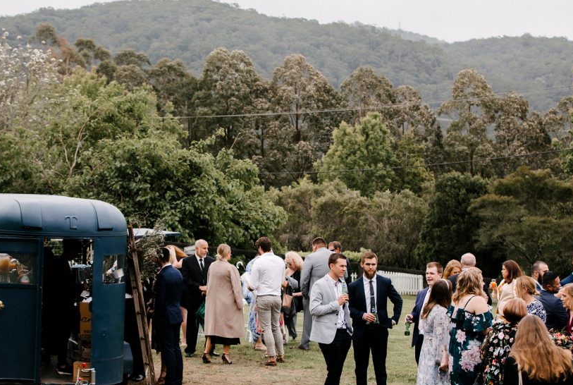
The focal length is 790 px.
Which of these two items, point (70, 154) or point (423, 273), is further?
point (423, 273)

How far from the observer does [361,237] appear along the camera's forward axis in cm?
4866

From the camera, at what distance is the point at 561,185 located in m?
39.9

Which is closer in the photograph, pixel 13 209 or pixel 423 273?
pixel 13 209

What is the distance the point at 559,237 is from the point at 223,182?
19.2 m

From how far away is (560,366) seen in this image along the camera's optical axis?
551 centimetres

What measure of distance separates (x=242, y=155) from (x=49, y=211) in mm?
56636

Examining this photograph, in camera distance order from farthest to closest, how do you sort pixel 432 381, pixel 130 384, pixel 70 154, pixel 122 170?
pixel 70 154
pixel 122 170
pixel 130 384
pixel 432 381

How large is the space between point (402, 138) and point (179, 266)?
180ft

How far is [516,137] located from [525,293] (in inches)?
2392

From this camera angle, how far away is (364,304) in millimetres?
9682

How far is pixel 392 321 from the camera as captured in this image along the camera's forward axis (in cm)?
977

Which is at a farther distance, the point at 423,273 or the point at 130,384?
the point at 423,273

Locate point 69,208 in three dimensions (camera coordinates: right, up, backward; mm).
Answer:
(-2611, -191, -9492)

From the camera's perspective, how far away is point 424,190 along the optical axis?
54534mm

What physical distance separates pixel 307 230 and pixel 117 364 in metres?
40.4

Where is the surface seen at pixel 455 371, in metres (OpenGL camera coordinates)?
(1.67, -1.78, -7.88)

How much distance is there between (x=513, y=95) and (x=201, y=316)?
5927cm

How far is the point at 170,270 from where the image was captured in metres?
10.6

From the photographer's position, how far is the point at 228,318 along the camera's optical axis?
12.9 metres

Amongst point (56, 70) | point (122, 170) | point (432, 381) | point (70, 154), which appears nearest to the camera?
point (432, 381)

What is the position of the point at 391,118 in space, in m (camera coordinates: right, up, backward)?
(9.53, 6.75, -72.47)

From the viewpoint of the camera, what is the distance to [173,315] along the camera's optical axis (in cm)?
1049
